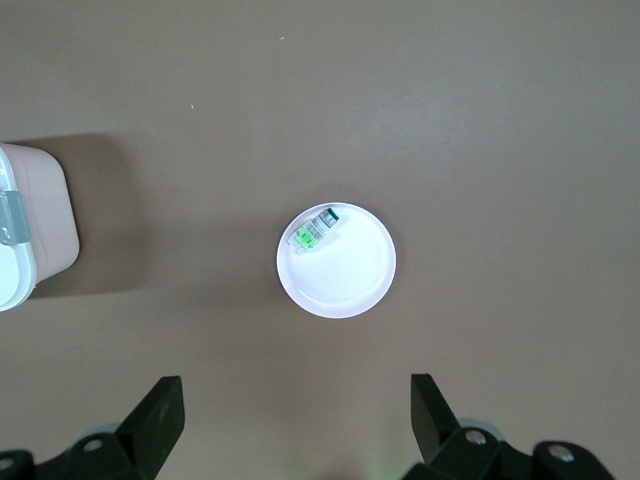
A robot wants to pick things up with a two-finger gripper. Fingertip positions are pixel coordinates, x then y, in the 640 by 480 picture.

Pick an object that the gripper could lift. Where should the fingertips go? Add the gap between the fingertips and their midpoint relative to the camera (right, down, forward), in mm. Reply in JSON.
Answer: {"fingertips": [[272, 240], [329, 241]], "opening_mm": 89, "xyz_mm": [-33, -1, 607]}

